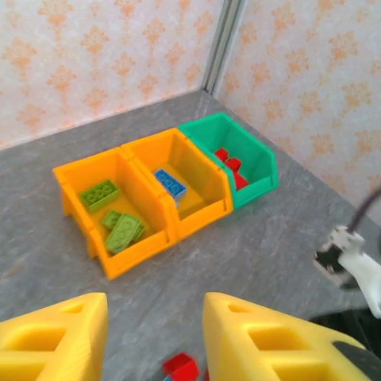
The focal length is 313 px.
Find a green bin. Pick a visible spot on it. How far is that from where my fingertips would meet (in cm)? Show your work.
Where the fingertips would meet: at (155, 306), depth ≈ 9.4 cm
Green bin: at (254, 187), depth ≈ 55.5 cm
Ahead = object depth - fingertip depth = 55.5 - 9.4 = 46.1 cm
Right of the fingertips ≈ 18.3 cm
Down from the fingertips ≈ -4.2 cm
Total distance = √(ahead² + right² + down²) = √(46.1² + 18.3² + (-4.2)²) = 49.8 cm
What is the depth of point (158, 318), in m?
0.424
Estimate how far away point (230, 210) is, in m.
0.524
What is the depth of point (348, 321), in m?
0.240
